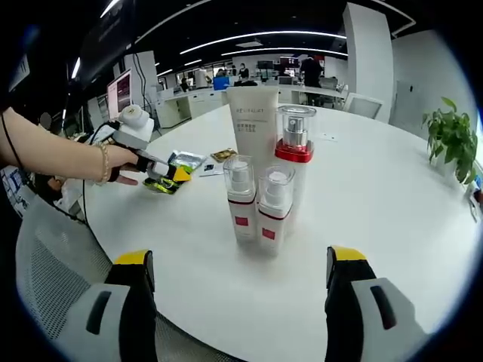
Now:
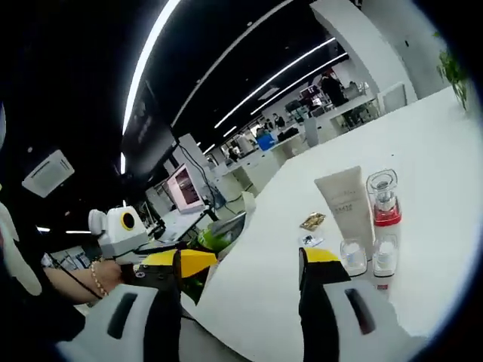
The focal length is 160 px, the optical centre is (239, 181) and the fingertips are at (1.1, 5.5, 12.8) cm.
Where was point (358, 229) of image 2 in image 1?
[256, 157]
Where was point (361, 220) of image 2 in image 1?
[262, 147]
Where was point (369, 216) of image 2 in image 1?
[272, 146]
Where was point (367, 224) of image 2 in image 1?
[268, 154]
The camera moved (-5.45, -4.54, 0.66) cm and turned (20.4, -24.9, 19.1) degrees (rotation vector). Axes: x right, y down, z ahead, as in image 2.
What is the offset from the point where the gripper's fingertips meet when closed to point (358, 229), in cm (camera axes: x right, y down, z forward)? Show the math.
Same point in image 1: (256, 157)
Lens distortion: too large to triangulate
Estimated depth ≈ 15.5 cm
Right of the camera ≈ 15.2 cm
Down from the camera ≈ 6.1 cm
Offset = (right, down, depth) - fingertips = (15.2, 6.1, 15.5) - (1.1, 5.5, 12.8) = (14.1, 0.6, 2.7) cm
Would closing now pinch that exact spot? no
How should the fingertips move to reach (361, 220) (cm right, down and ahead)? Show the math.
Same point in image 1: (262, 147)
Lens distortion: too large to triangulate
Estimated depth ≈ 14.9 cm
Right of the camera ≈ 14.9 cm
Down from the camera ≈ 4.8 cm
Offset = (right, down, depth) - fingertips = (14.9, 4.8, 14.9) - (1.1, 5.5, 12.8) = (13.8, -0.7, 2.1) cm
Would closing now pinch that exact spot? no
